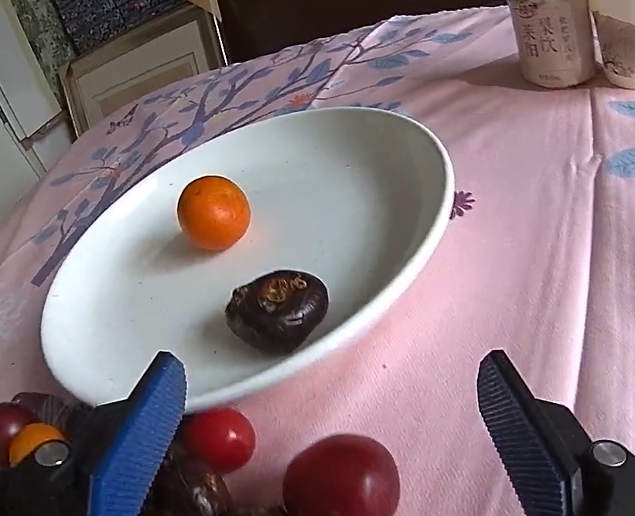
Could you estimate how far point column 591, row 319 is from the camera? About 17.1 centimetres
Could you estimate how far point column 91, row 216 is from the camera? About 44.0 centimetres
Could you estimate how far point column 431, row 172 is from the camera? About 24.2 centimetres
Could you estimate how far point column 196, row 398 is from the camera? About 16.7 centimetres
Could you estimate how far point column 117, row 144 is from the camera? About 58.5 centimetres
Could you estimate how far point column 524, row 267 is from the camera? About 20.8 centimetres
